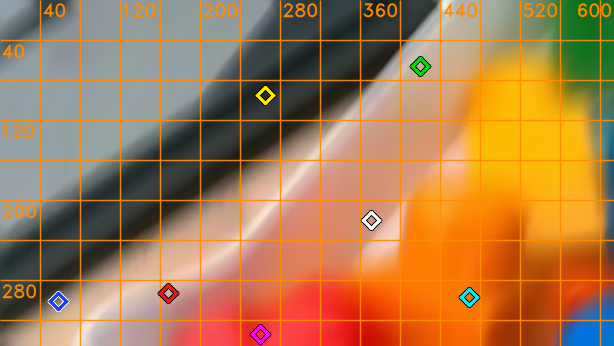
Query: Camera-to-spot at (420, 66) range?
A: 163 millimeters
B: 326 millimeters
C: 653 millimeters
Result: A
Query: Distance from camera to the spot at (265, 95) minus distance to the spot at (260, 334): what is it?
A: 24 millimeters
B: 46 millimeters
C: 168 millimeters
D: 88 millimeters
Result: D
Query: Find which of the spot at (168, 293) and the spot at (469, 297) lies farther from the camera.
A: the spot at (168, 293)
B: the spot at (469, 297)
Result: A
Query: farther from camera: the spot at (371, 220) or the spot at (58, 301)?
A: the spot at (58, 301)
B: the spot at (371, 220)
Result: A
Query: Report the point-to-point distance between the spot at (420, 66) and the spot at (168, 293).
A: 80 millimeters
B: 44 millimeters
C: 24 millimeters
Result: A
